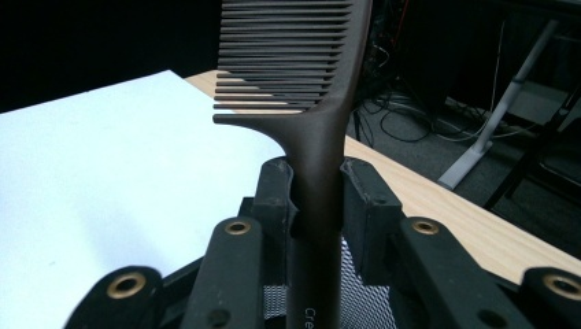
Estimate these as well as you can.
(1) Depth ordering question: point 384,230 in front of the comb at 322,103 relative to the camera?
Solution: Yes
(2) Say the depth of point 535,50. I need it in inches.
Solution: Its depth is about 42.0 in.
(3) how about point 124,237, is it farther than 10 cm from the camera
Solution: Yes
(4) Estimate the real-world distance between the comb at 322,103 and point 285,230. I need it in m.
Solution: Estimated: 0.044 m.
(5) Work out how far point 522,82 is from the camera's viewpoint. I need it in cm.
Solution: Estimated at 112.9 cm.
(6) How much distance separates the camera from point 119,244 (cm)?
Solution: 22.9 cm from the camera.
